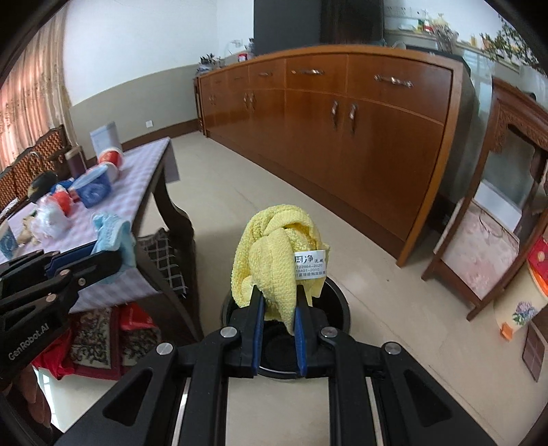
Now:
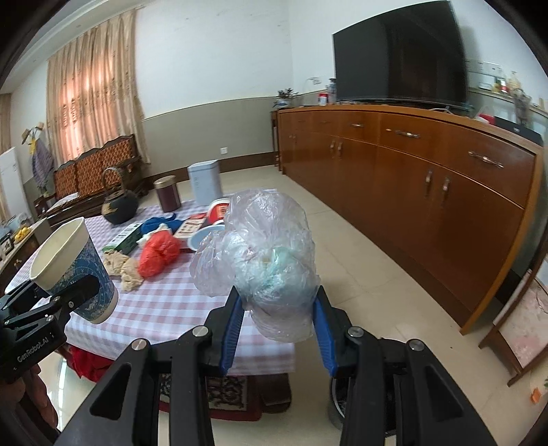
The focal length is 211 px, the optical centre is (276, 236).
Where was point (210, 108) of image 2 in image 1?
[133, 84]
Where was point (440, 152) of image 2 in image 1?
[345, 83]
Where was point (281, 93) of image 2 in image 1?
[203, 59]
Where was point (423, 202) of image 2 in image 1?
[333, 134]
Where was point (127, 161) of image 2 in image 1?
[57, 152]
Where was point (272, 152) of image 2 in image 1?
[196, 119]
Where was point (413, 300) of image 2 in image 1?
[337, 235]
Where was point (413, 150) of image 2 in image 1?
[318, 86]
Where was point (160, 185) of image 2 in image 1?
[69, 155]
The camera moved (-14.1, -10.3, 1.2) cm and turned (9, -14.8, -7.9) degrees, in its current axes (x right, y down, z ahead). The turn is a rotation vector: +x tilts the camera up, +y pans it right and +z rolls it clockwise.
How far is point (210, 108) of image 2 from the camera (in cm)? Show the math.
In image 1: (133, 84)
Lens distortion: too large to triangulate
Estimated depth ≈ 219.1 cm
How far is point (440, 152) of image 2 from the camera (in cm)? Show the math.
In image 1: (345, 83)
Lens distortion: too large to triangulate
Estimated depth ≈ 55.4 cm
